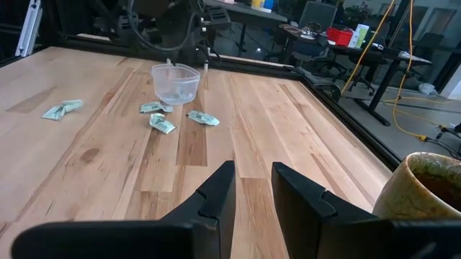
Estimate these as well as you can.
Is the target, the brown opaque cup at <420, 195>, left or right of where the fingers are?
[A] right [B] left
[A]
